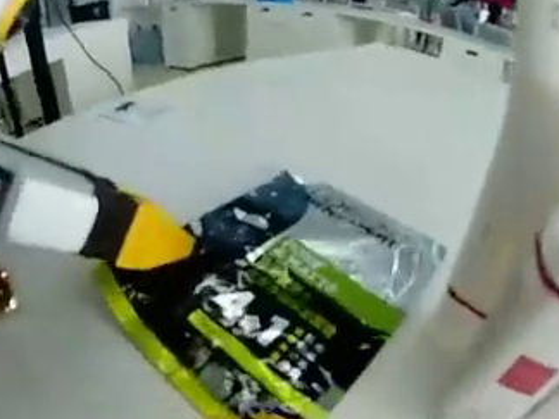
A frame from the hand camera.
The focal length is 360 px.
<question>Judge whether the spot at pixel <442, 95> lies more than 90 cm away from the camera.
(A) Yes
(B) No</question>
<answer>(B) No</answer>
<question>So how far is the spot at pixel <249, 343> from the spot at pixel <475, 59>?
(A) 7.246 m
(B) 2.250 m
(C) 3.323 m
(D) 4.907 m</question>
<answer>(B) 2.250 m</answer>
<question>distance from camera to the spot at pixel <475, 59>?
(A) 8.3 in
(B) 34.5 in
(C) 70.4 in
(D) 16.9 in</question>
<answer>(C) 70.4 in</answer>
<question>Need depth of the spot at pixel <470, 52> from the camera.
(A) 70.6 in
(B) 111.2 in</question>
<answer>(A) 70.6 in</answer>
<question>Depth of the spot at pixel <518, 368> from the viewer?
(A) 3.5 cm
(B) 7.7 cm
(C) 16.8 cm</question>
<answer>(B) 7.7 cm</answer>
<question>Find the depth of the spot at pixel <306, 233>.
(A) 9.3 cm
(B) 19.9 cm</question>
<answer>(B) 19.9 cm</answer>
